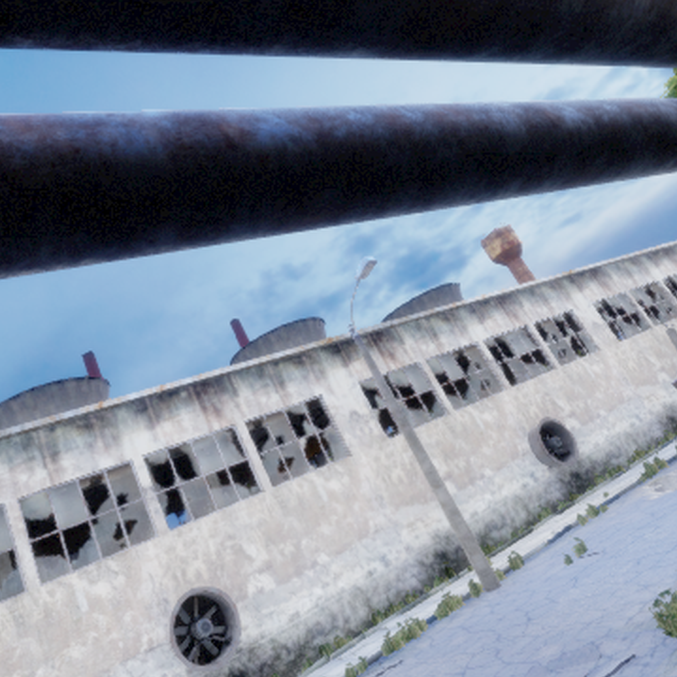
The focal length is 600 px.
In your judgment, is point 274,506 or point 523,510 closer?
point 274,506

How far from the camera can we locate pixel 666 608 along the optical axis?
1115cm

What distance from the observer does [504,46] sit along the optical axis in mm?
2229

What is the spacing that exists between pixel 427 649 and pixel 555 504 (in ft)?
46.6

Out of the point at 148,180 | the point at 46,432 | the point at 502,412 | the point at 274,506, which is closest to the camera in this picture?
the point at 148,180

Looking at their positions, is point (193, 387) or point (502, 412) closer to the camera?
point (193, 387)

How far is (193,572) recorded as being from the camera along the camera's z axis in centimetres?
1923

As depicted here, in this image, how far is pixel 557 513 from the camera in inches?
1065

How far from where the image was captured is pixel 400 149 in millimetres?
2862

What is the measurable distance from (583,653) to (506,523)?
15607 millimetres

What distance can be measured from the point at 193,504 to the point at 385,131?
3888 cm

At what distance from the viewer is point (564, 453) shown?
2994 centimetres

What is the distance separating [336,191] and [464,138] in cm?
89

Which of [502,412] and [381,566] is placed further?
[502,412]

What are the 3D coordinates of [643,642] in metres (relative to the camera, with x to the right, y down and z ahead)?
(4.69, 4.74, 10.87)

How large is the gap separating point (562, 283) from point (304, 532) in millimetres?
22857

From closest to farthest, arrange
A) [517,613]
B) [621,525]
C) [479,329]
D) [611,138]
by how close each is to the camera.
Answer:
[611,138] → [517,613] → [621,525] → [479,329]

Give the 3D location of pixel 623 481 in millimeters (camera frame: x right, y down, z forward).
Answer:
(11574, 5829, 28060)

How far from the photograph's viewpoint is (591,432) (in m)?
31.8

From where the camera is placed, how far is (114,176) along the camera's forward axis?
77.8 inches

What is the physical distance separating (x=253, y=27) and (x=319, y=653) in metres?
21.3

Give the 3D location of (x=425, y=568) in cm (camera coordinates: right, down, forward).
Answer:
(291, 830, 2359)

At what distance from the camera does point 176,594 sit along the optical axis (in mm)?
18669
